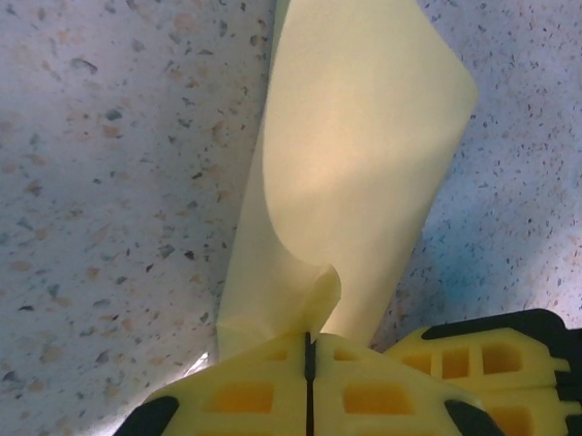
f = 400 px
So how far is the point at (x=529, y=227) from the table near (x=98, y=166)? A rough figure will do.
About 167 mm.
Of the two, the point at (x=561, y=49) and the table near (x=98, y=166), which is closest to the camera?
The table near (x=98, y=166).
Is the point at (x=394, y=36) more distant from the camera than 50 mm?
Yes.
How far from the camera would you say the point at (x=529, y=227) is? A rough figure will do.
About 169 mm.
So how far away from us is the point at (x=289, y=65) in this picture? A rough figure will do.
About 102 mm.
